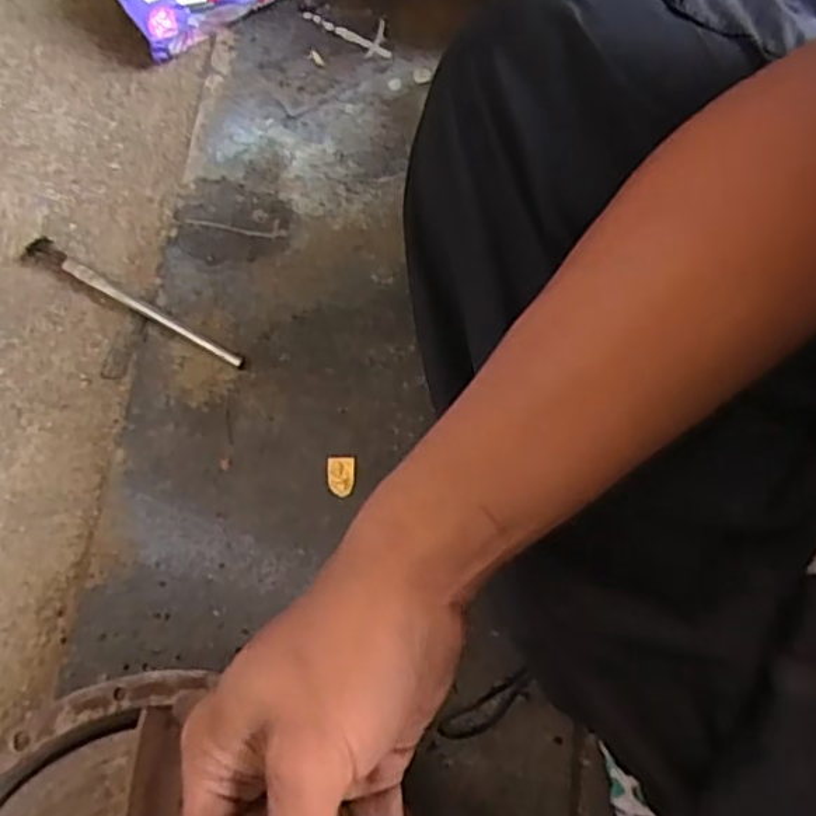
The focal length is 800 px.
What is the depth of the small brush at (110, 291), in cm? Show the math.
Edge pixels: (25, 246), (245, 361)
Actual size across the line of sight ≈ 16.2 cm
Apparent size = √((245 − 25)² + (361 − 246)²) = 248 px
Distance = focal length × actual size / apparent size = 800 × 16.2 / 248 = 52.3 cm
